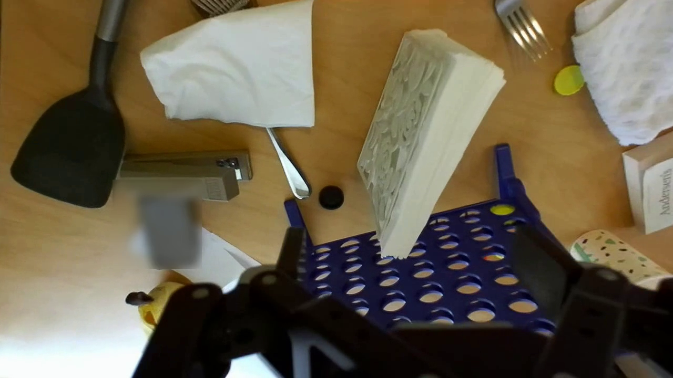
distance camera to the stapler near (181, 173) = 40.5cm
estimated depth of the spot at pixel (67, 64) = 38.8cm
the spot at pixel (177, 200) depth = 44.8cm
